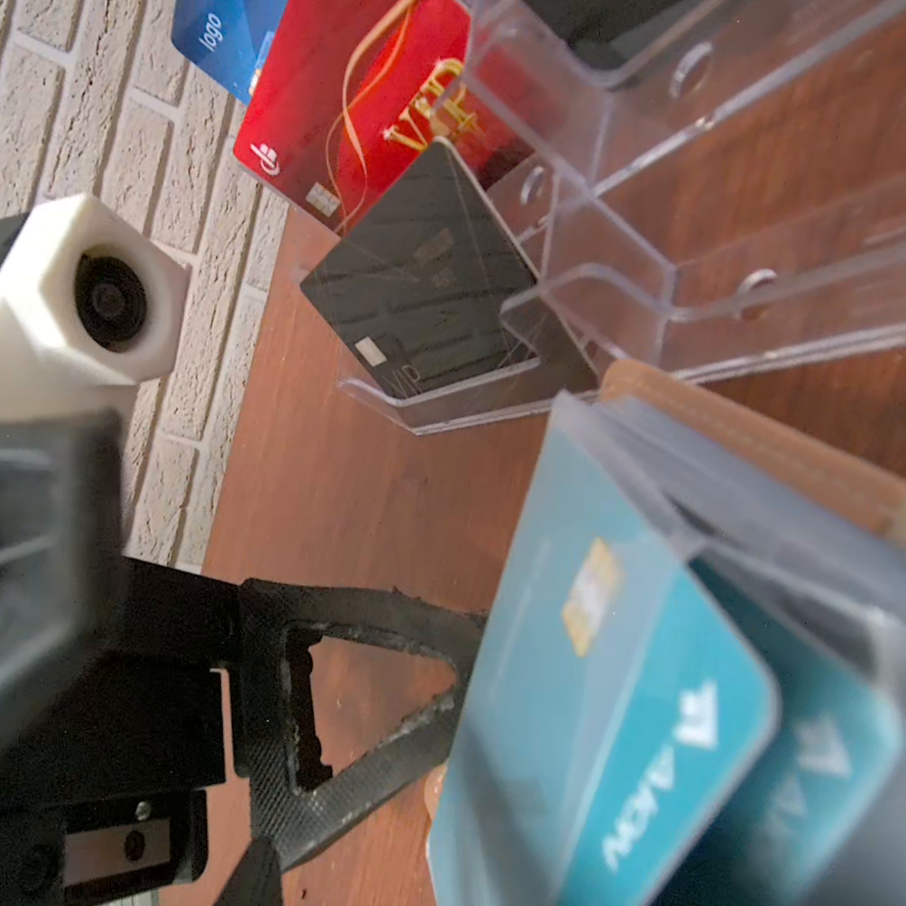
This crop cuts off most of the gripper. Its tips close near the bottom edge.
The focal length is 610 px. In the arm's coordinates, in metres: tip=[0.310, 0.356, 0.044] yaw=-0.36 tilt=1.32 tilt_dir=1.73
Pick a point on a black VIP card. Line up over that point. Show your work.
Black VIP card: pixel (424, 269)
Where the gripper would land: (564, 870)
Error right in the picture ≈ 0.019 m (measured parallel to the ground, though from here the point appears left of the landing spot)
Error up in the picture ≈ 0.112 m
Picture right, in the arm's axes = (cos(yaw), sin(yaw)) = (cos(-0.36), sin(-0.36)) = (0.936, -0.352)
Picture up, in the arm's axes = (-sin(yaw), cos(yaw)) = (0.352, 0.936)
Move = error right * picture right + error up * picture up = 0.019 * (0.936, -0.352) + 0.112 * (0.352, 0.936) = (0.057, 0.098) m
Goal = tip + move = (0.310, 0.356) + (0.057, 0.098) = (0.367, 0.454) m
Length of the move = sqrt(0.057^2 + 0.098^2) = 0.113 m
Lined up to begin with (within 0.02 m)? 0.113 >= 0.02, so no
